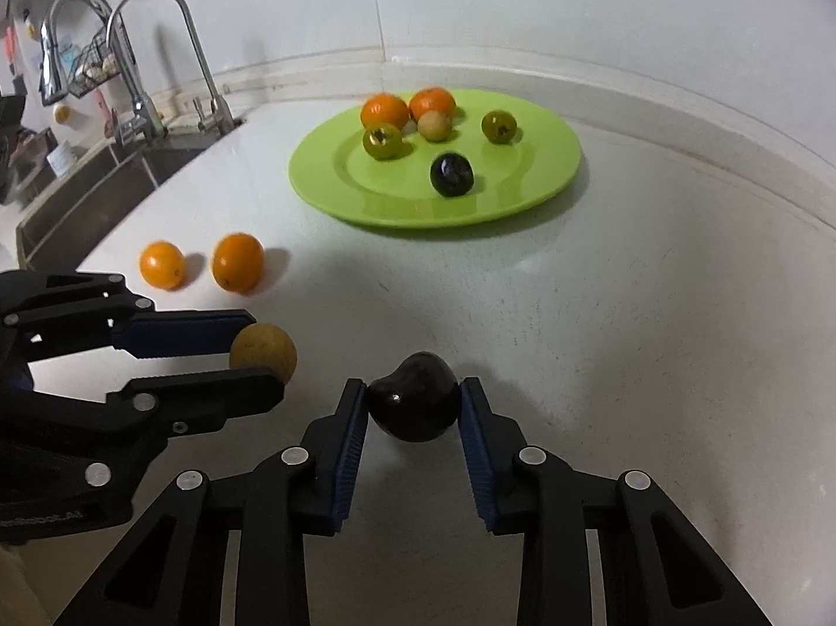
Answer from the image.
Tapping the pale round fruit seen at [259, 344] on its right side as the camera sees it: will that move the pale round fruit seen at [259, 344] away from the dark fruit seen at [414, 405]? Answer in JSON. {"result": "yes"}
With only leftward moves allowed in the camera's view, which of the dark fruit seen at [414, 405] or the pale round fruit seen at [259, 344] should be moved to close the gap between them? Answer in JSON. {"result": "the dark fruit"}
